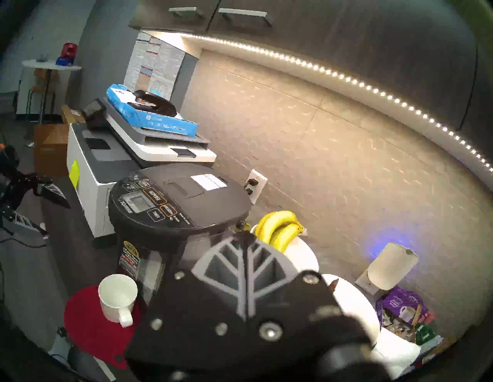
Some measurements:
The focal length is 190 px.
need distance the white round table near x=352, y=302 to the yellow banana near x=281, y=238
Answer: 29.0 cm
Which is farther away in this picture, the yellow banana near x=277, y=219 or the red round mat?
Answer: the yellow banana
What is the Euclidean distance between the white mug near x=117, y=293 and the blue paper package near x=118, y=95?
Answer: 58.1 cm
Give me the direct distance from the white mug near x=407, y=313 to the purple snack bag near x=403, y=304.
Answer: 3.9 cm
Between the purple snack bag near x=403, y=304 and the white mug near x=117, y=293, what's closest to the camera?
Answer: the white mug
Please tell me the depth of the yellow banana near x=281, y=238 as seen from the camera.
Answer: 51.5 cm
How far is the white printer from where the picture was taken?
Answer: 50.7 cm
